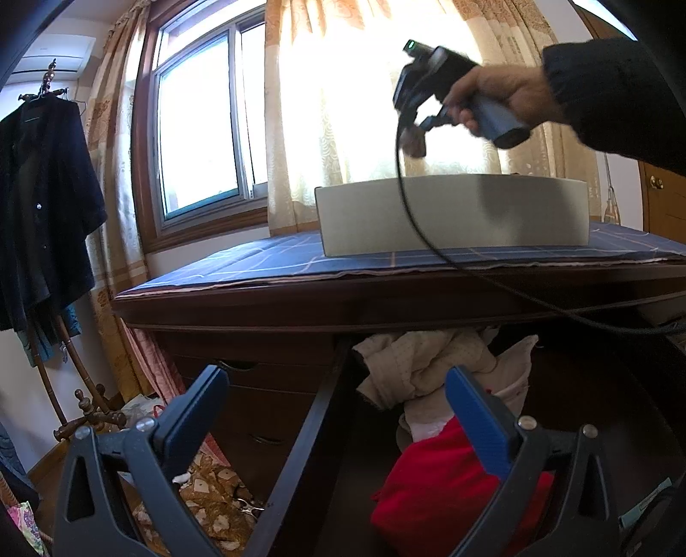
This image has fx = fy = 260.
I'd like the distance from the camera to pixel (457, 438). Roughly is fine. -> That's 12cm.
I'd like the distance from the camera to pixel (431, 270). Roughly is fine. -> That's 20cm.
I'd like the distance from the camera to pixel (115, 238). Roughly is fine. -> That's 90cm.
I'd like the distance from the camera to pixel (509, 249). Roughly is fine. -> That's 24cm.
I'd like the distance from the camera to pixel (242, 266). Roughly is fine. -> That's 35cm.
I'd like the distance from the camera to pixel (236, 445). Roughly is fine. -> That's 44cm.
